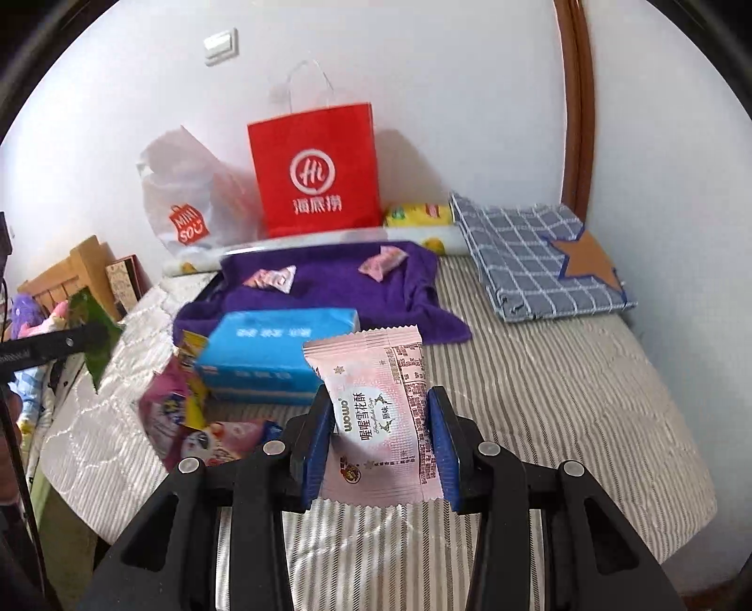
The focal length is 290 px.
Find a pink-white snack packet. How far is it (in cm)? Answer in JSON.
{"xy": [379, 461], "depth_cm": 10.0}
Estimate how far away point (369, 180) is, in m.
0.464
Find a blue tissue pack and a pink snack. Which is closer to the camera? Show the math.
Blue tissue pack: pixel (252, 359), depth ≈ 23.7 cm
Pink snack: pixel (377, 266), depth ≈ 41.9 cm
Compare the depths: 23.7 < 41.9
Answer: blue tissue pack
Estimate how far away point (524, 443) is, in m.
0.213
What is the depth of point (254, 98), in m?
0.451
